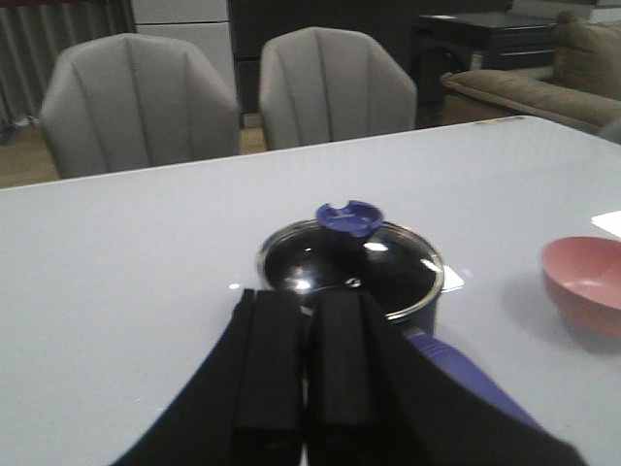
the spot at pixel (40, 276) camera range (centimetres) = 58.3
the spot at pixel (270, 245) camera range (centimetres) = 47.0
the spot at pixel (348, 434) camera range (centimetres) = 7.8
the spot at pixel (96, 443) camera range (centimetres) = 37.9
the spot at pixel (471, 400) camera range (centimetres) = 7.4
the spot at pixel (268, 63) camera range (centimetres) = 133.3
